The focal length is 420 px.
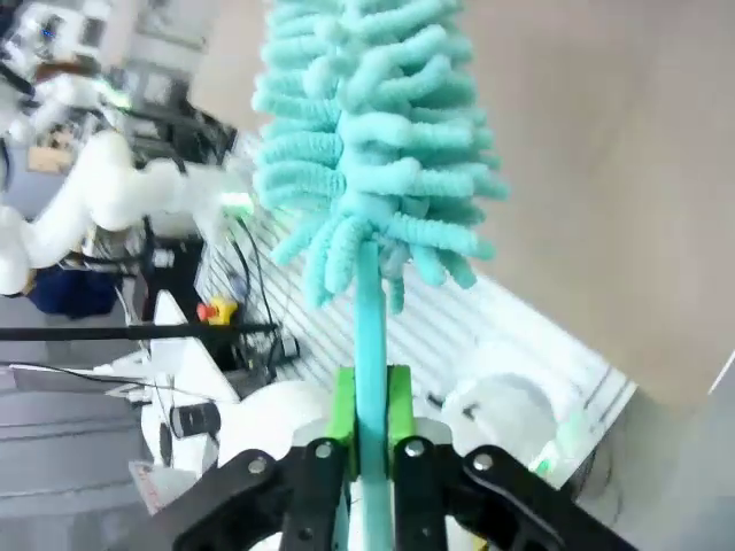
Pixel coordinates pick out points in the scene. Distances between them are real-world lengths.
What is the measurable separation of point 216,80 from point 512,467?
0.991m

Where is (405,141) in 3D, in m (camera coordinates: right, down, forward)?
(0.010, -0.036, 0.101)

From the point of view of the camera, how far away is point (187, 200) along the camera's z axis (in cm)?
86.3

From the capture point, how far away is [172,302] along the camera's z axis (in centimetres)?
108.0

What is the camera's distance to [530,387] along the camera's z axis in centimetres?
52.8

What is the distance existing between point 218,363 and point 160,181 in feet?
1.470

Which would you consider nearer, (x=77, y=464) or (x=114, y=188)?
(x=114, y=188)

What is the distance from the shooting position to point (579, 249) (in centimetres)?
37.1

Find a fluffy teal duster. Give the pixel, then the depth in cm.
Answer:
(373, 150), 10.7 cm

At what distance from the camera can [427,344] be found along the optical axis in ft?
2.123

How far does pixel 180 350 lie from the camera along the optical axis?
1.019m

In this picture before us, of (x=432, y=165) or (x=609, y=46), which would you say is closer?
(x=432, y=165)

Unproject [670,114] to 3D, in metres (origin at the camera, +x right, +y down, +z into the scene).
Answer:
(0.290, -0.164, 0.298)

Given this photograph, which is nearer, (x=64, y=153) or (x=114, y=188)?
(x=114, y=188)

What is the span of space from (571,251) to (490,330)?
223 millimetres

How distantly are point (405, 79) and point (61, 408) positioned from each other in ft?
14.441

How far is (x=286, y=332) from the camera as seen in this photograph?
2.883 ft

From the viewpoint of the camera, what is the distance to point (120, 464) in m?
3.103
